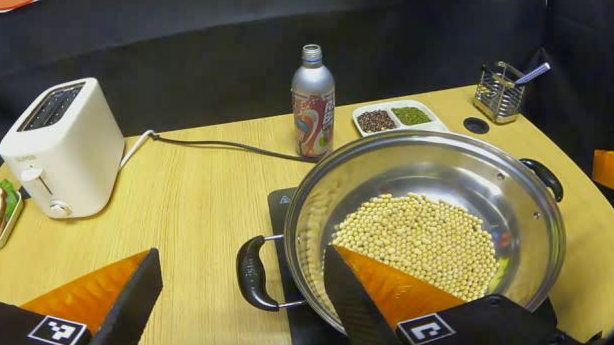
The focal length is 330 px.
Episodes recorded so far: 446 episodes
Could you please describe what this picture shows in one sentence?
A wooden table holds several kitchen items and some food, seen from a camera with dark and orange gripper fingers at the bottom of the view.
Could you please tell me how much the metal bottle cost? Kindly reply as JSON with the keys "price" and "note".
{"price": null, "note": "The price can't be told from the photo."}
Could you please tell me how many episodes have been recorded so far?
446 episodes
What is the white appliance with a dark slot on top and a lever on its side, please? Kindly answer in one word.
Toaster
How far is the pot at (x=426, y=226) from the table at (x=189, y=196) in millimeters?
about 318mm
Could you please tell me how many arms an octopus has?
An octopus has eight arms.
